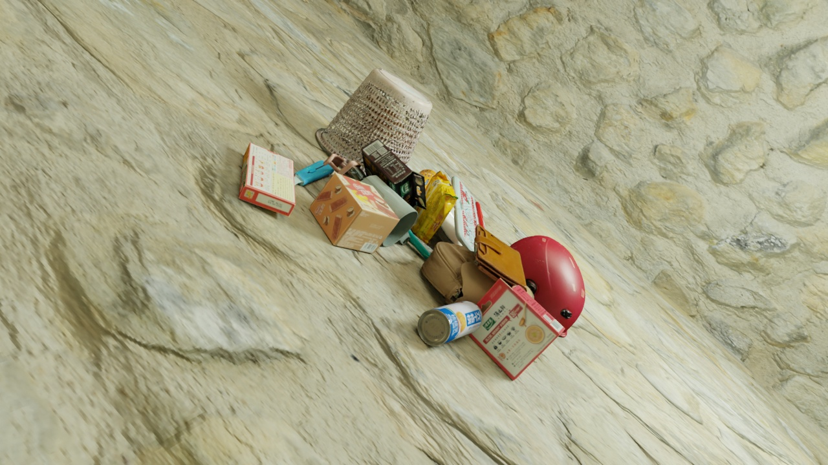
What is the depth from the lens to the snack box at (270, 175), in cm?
90.3
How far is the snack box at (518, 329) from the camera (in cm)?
95.8
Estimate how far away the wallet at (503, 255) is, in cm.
102.2
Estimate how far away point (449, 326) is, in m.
0.876
